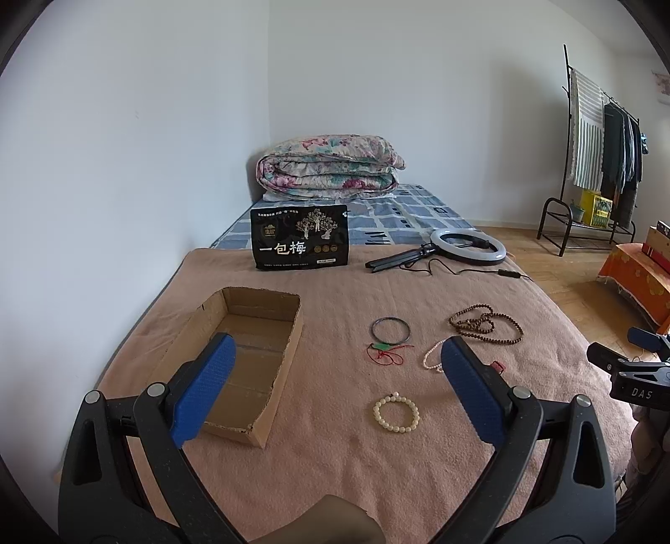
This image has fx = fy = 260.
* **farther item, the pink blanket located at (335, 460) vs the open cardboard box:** the open cardboard box
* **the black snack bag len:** 23.4 cm
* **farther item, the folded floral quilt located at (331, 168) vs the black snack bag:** the folded floral quilt
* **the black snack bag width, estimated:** 15.1 cm
